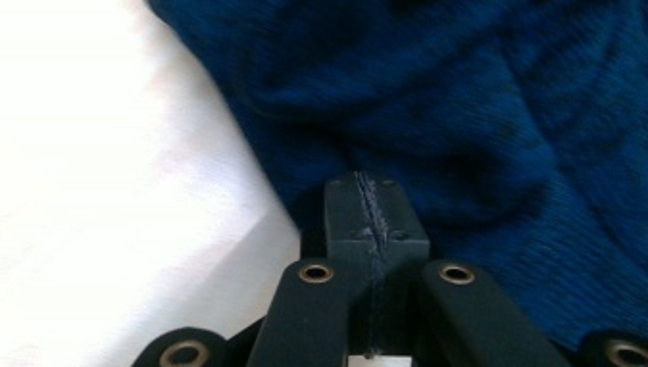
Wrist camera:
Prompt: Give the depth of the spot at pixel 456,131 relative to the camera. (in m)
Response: Close to 0.099 meters.

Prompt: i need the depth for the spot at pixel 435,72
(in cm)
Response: Depth: 12.4 centimeters.

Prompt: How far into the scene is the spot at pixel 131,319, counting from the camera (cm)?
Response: Around 11.0 centimeters.

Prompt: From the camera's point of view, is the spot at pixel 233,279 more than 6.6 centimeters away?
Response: yep

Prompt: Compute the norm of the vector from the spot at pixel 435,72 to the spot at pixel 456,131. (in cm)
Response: About 3.3 centimeters apart.

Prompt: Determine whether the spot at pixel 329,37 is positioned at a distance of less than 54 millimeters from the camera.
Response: nope

